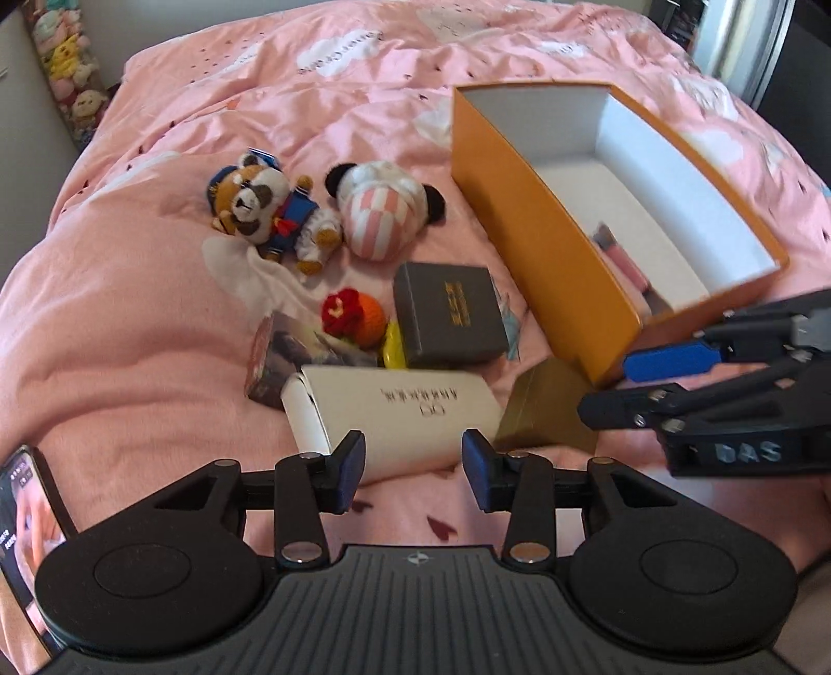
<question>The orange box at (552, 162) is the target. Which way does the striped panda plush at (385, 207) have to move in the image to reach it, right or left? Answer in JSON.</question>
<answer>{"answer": "right"}</answer>
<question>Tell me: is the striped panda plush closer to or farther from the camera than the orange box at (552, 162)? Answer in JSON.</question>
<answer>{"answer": "closer"}</answer>
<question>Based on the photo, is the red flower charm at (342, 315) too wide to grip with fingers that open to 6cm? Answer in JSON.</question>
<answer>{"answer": false}</answer>
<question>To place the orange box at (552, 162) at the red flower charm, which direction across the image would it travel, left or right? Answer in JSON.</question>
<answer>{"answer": "left"}</answer>
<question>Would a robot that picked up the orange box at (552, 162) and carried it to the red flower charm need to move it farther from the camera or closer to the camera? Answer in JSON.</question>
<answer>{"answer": "closer"}</answer>
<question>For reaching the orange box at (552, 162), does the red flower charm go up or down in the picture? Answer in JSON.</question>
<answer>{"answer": "up"}</answer>
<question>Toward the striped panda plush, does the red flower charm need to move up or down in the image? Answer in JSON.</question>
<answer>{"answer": "up"}</answer>
